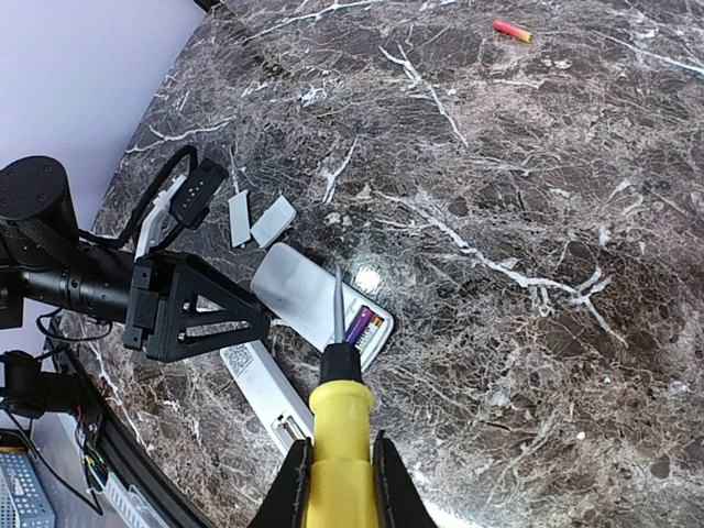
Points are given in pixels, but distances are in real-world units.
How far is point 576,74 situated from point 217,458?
0.490 metres

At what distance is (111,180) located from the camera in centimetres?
58.2

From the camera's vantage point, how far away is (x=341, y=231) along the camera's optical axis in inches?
12.81

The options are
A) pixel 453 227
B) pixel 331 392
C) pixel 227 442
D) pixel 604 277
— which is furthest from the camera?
pixel 227 442

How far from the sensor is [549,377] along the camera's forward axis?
0.721ft

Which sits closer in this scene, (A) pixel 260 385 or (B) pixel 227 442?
(A) pixel 260 385

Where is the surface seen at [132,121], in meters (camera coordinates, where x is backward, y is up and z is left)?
(-0.612, 0.275, 0.401)

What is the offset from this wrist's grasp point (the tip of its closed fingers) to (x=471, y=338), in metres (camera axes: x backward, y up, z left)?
(-0.159, 0.000, -0.091)

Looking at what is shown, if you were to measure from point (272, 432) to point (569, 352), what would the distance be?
232 millimetres

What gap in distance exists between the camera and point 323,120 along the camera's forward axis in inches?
14.59

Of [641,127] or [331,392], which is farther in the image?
[641,127]

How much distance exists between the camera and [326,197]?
0.342 meters

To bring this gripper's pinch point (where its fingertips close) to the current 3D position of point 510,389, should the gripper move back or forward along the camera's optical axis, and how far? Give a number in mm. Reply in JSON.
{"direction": "forward", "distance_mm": 136}

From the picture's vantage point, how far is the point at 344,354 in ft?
0.378

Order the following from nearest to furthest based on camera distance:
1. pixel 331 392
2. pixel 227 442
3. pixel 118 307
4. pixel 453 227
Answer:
1. pixel 331 392
2. pixel 118 307
3. pixel 453 227
4. pixel 227 442

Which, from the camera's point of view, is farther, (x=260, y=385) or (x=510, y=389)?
(x=260, y=385)

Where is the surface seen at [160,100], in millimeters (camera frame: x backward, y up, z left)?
(-577, 293, 324)

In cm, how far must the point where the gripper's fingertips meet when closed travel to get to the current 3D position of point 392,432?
18.5

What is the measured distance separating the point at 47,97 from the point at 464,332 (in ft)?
2.323

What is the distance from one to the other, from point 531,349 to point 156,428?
0.395 m

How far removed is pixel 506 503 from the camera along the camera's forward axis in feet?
0.679

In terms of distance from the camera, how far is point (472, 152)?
0.287 metres

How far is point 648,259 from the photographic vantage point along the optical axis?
0.204 m

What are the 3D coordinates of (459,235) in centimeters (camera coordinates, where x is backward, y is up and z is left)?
(-27.6, 2.2, -8.9)

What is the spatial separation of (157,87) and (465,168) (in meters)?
0.640

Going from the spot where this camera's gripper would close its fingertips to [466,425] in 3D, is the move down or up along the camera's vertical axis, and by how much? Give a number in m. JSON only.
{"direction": "down", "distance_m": 0.060}

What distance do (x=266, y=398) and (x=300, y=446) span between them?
0.730 ft
